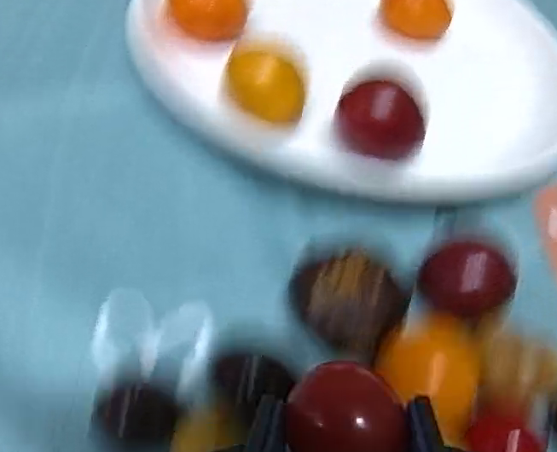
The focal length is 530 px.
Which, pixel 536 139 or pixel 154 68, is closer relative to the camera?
pixel 154 68

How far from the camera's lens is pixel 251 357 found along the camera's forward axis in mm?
160

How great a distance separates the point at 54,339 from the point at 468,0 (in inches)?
12.89

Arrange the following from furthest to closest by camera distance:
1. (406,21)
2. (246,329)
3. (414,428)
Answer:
(406,21) → (246,329) → (414,428)

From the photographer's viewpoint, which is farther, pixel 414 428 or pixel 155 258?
pixel 155 258

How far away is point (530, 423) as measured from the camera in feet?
0.515

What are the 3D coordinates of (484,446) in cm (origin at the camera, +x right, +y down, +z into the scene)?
(6.8, 7.3, 15.4)

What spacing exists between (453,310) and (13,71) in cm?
25.0

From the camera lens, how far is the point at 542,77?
282 mm

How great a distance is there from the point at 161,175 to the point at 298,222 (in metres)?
0.063

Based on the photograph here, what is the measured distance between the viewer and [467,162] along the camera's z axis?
9.76 inches

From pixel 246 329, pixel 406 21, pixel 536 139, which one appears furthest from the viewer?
pixel 406 21

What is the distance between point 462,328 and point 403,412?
85 mm

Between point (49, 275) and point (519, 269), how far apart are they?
0.202 m

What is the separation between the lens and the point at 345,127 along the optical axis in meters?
0.219

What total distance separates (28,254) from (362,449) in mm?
155

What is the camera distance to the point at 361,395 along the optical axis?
0.109m

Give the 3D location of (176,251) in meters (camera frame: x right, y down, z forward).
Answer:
(-0.040, 0.009, 0.205)

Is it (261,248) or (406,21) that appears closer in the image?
(261,248)

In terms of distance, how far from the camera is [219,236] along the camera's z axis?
0.212 meters

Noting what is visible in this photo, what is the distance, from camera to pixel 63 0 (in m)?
0.292

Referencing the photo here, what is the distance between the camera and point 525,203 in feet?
0.805

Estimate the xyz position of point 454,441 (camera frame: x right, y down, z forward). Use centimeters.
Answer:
(5.9, 7.3, 15.9)
